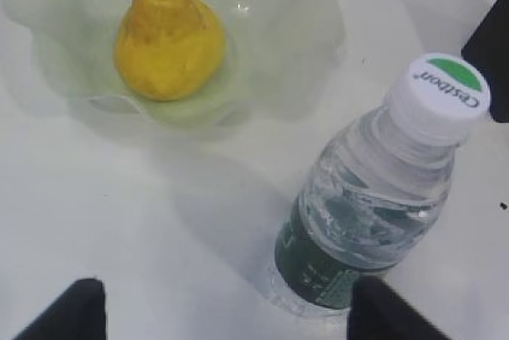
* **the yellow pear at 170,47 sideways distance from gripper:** left 0.03 meters
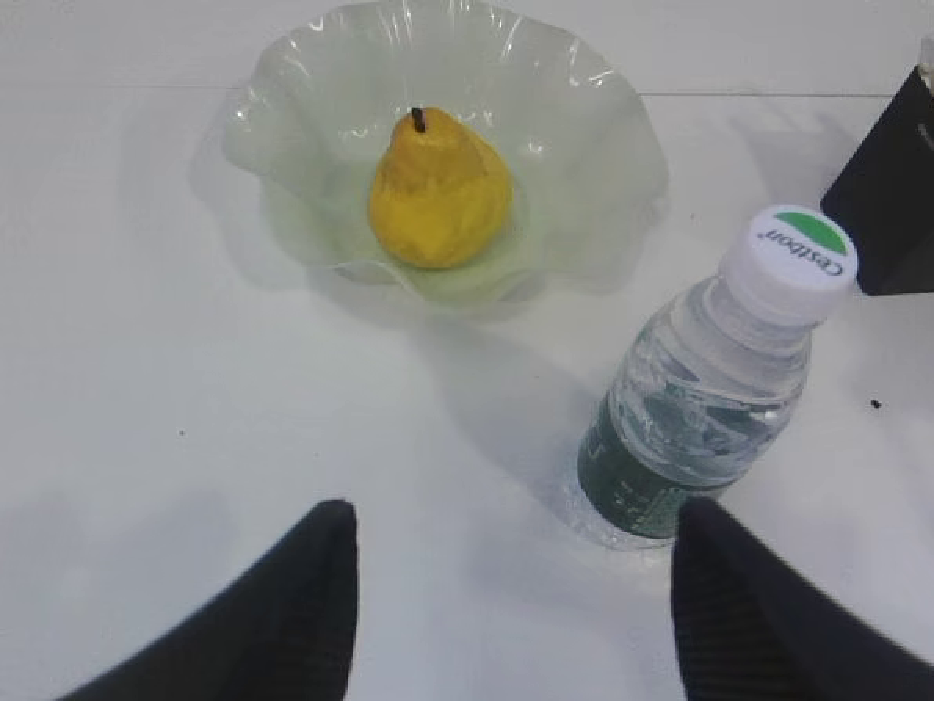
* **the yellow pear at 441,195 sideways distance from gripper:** left 0.03 meters
